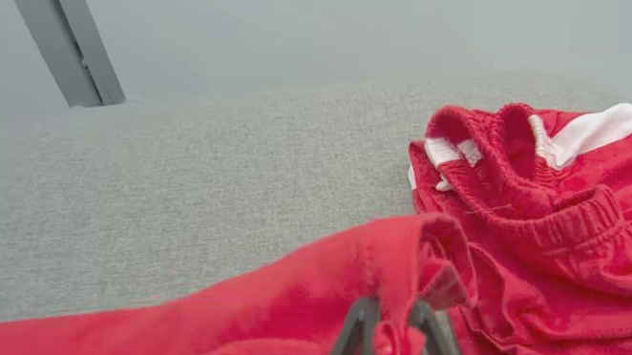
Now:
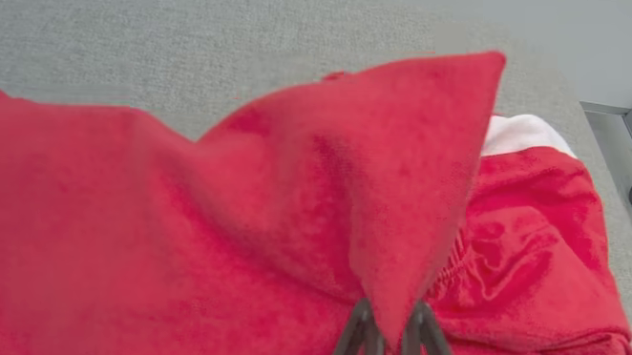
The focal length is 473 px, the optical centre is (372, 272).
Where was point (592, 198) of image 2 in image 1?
out of view
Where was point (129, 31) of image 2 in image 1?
[248, 133]
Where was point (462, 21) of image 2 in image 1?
[517, 71]
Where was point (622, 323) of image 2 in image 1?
out of view
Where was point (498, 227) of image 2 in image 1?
out of view
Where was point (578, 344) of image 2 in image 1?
out of view
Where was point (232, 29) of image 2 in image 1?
[329, 115]
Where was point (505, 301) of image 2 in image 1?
out of view
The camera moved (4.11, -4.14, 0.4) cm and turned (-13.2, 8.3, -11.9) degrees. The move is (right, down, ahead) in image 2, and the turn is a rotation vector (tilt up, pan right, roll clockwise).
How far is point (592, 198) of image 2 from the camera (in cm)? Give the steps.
Match in image 1: out of view, so can't triangulate
Depth by eye ~ 25.1 cm
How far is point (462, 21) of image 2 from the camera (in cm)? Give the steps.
Match in image 1: (517, 71)
Lens distortion: small
With the camera's turn undone = (517, 71) rotated by (13.2, -8.3, 11.9) degrees = (511, -29)
Disparity in y = -29 - 21 = -50 px
Pixels from centre = -29 - 272 = -301 px
Depth = (focal length * move down - pixels from centre * move ahead) / disparity = (473 * (-4.14) - (-301) * 0.4) / (-50) = (-1958.22 - (-120.4)) / (-50) = -1837.82 / (-50) = 36.8 cm
